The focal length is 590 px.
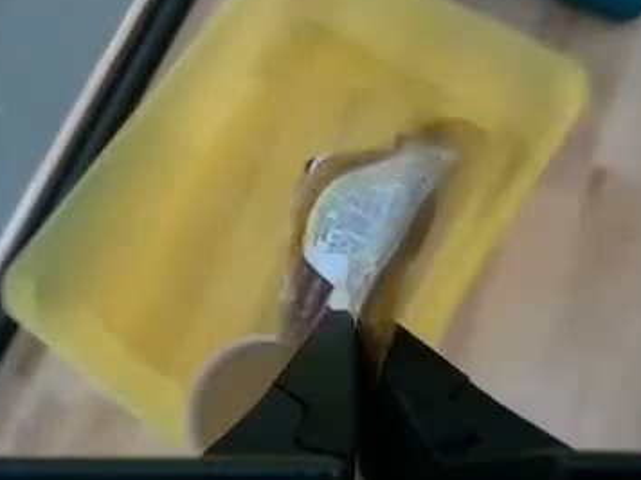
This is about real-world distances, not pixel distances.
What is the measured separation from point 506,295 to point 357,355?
256mm

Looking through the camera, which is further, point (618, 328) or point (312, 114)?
point (312, 114)

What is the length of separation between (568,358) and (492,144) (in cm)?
12.7

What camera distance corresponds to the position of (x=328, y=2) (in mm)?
353

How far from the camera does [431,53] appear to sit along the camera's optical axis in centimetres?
34.6

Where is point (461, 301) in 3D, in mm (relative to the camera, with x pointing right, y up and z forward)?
(77, -33, 325)

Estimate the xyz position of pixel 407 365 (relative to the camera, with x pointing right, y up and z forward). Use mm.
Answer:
(12, -17, 81)

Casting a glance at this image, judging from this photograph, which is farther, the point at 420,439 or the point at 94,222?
the point at 94,222

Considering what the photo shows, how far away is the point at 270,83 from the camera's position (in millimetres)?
369

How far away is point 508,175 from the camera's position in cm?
34.1

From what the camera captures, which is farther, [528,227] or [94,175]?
[528,227]

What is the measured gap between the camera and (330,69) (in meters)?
0.368

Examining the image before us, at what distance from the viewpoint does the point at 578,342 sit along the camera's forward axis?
12.36 inches

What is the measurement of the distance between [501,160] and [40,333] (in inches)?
10.45

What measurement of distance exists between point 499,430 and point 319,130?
308 mm

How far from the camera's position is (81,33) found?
53.28 inches

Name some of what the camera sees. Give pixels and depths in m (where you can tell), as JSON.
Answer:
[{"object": "yellow tray", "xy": [254, 243], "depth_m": 0.343}, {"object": "packet", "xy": [366, 222]}]

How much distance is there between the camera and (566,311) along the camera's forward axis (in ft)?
1.044
